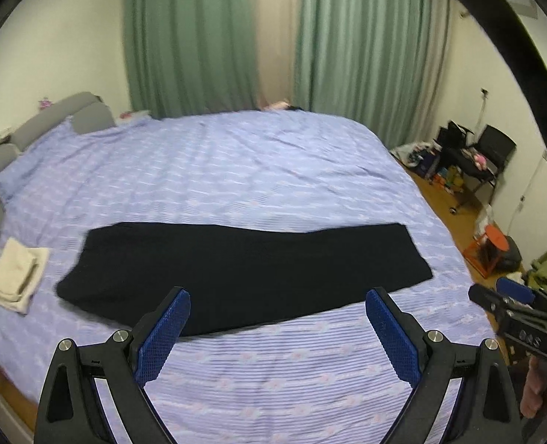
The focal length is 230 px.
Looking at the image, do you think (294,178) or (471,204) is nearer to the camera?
(294,178)

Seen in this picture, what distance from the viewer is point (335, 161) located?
0.835 metres

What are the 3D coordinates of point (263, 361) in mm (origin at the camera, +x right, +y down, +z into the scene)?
(-18, 233, 332)

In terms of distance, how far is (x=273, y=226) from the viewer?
1.837 ft

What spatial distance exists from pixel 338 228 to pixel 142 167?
0.752 metres

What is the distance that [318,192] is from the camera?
677 millimetres

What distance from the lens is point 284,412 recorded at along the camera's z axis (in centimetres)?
26.8

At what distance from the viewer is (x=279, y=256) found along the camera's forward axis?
1.615 feet

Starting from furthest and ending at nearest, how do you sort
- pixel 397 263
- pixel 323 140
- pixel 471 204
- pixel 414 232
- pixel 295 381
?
pixel 471 204, pixel 323 140, pixel 414 232, pixel 397 263, pixel 295 381

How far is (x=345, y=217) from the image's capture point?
602mm

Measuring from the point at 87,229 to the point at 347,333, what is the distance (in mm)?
756

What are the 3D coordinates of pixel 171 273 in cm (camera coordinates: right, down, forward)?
(-21.6, 10.9, 43.9)

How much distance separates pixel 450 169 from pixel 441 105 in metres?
0.775

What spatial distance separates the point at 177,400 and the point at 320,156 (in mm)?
886

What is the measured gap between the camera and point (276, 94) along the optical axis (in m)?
1.917

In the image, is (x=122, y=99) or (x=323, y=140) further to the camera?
(x=122, y=99)

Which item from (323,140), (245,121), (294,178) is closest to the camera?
(294,178)

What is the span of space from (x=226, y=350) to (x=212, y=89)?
2220 millimetres

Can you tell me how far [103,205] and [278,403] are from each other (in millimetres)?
756

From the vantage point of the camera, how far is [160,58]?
1.576m

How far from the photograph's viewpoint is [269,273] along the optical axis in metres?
0.458

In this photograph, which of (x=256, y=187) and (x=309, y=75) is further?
(x=309, y=75)

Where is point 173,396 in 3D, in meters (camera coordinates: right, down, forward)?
(-0.170, 0.292, 0.271)
